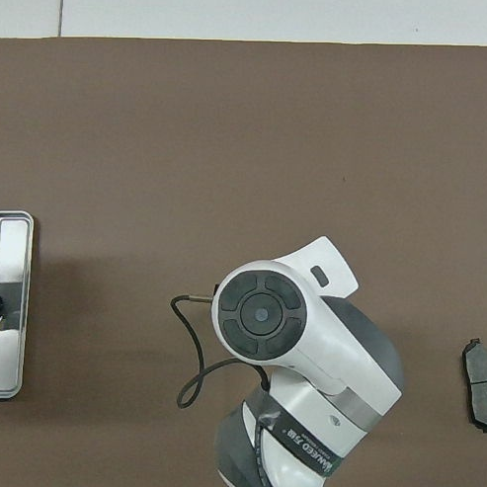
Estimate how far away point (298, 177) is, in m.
0.903
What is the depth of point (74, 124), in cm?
90.5
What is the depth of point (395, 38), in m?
0.935
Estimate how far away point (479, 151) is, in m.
0.913
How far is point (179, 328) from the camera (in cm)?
86.4
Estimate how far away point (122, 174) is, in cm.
89.9
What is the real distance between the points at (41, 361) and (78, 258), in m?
0.140
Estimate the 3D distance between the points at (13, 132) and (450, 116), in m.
0.588
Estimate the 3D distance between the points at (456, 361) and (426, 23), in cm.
46.9
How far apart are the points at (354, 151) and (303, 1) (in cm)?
22.8
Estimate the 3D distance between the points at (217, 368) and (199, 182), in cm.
24.9
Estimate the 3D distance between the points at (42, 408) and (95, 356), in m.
0.090
